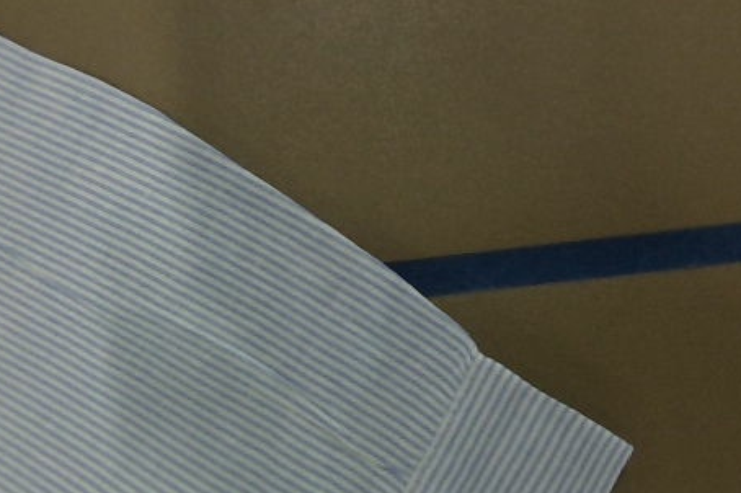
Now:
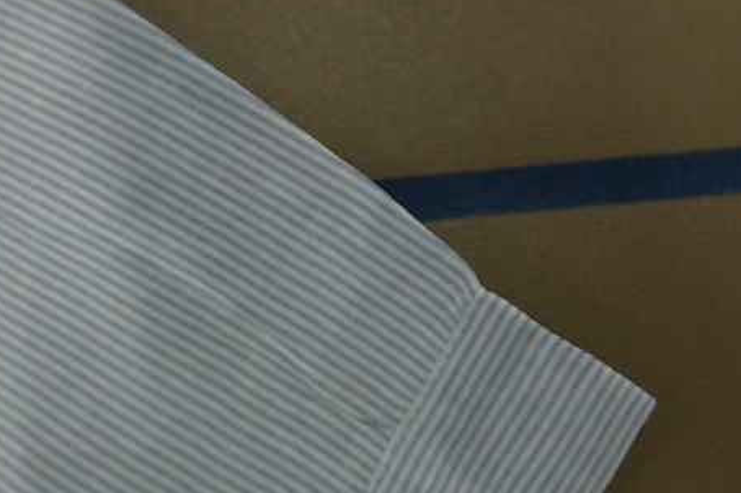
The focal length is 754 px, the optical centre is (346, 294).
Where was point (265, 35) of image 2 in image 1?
[294, 143]
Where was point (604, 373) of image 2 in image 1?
[587, 425]
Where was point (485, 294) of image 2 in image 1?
[483, 359]
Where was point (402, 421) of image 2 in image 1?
[416, 468]
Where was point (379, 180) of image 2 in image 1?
[392, 263]
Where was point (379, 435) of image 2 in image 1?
[397, 480]
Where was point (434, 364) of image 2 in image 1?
[443, 419]
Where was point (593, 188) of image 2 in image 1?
[575, 265]
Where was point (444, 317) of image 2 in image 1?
[450, 379]
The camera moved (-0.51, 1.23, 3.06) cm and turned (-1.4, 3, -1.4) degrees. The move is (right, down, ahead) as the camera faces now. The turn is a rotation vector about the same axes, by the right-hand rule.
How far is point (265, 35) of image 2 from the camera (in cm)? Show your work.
Match in image 1: (294, 143)
Lens distortion: small
With the camera's turn undone = (294, 143) rotated by (1.4, -3, 1.4) degrees = (258, 121)
Shift in y = 121 − 35 = 86 px
Pixels from centre = 121 − 294 = -173 px
Depth = (focal length × move down − pixels from centre × move ahead) ÷ shift = (754 × 1.23 − (-173) × 3.06) ÷ 86 = (927.42 − (-529.38)) ÷ 86 = 1456.8 ÷ 86 = 16.9 cm
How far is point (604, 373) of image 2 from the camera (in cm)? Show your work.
Match in image 1: (587, 425)
Lens distortion: small
With the camera's turn undone = (587, 425) rotated by (1.4, -3, 1.4) degrees = (540, 410)
Shift in x = 540 − 604 = -64 px
Pixels from centre = 540 − 346 = 194 px
Depth = (focal length × move right − pixels from centre × move ahead) ÷ shift = (754 × (-0.51) − 194 × 3.06) ÷ (-64) = (-384.54 − 593.64) ÷ (-64) = -978.18 ÷ (-64) = 15.3 cm
